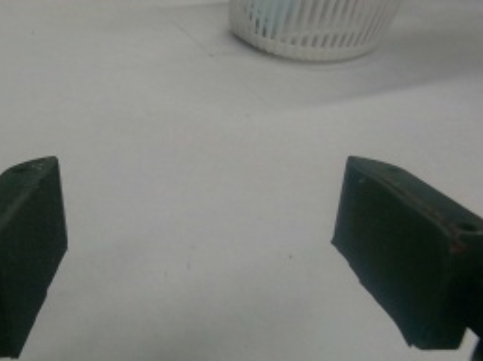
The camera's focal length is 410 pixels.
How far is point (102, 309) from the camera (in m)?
0.14
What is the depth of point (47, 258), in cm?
9.8
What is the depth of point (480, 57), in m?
0.33
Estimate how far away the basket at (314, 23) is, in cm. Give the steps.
Physical size ≈ 11.4 cm
Edges: (230, 23), (389, 23)
Size in pixels = 389 − 230 = 159 px
Depth = focal length × physical size ÷ size in pixels = 410 × 11.4 ÷ 159 = 29.4 cm
